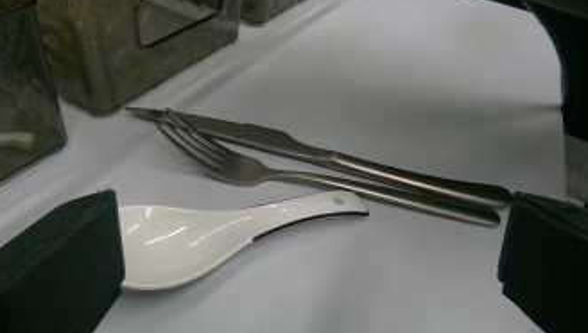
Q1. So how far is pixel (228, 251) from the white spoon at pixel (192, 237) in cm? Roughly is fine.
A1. ~2 centimeters.

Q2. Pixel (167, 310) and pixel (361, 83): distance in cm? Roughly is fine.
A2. ~23 centimeters.

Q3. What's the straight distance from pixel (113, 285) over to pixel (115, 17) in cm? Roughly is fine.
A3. ~17 centimeters.

